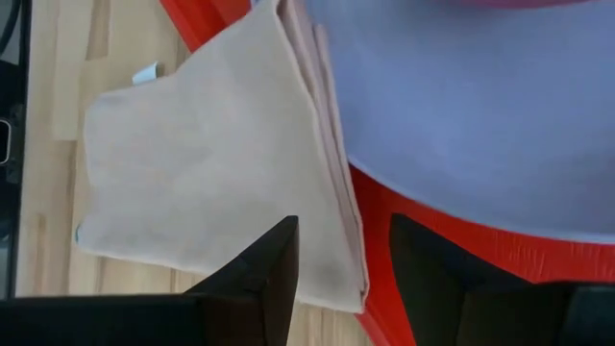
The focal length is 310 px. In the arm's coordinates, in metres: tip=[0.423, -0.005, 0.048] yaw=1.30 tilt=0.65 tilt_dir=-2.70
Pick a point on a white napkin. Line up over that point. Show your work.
White napkin: at (216, 155)
Spot straight below the gripper: (356, 225)
Offset right in the image ≈ -0.083 m
Offset up in the image ≈ 0.036 m
Image right, in the arm's axes = (cos(yaw), sin(yaw)) = (cos(1.30), sin(1.30)) = (0.267, 0.964)
Image up, in the arm's axes = (-sin(yaw), cos(yaw)) = (-0.964, 0.267)
Move = offset right × image right + offset up × image up = -0.083 × (0.267, 0.964) + 0.036 × (-0.964, 0.267) = (-0.057, -0.070) m
Target = tip + move = (0.423, -0.005) + (-0.057, -0.070) = (0.366, -0.075) m
Distance to move = √((-0.057)² + (-0.070)²) = 0.090 m
Lined up before the move (within 0.02 m)? 0.090 ≥ 0.02, so no
